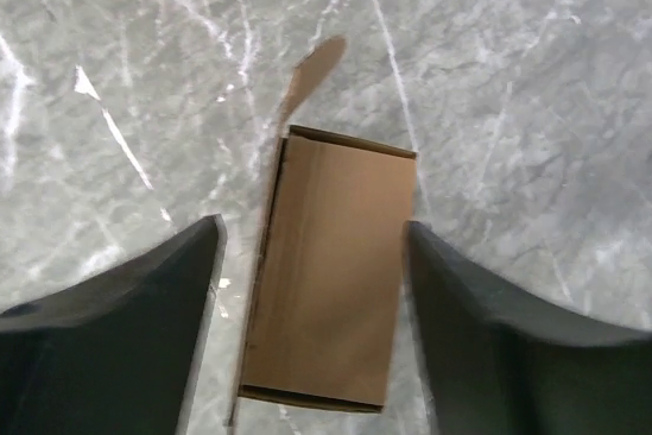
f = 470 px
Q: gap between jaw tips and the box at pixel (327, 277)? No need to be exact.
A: 5 centimeters
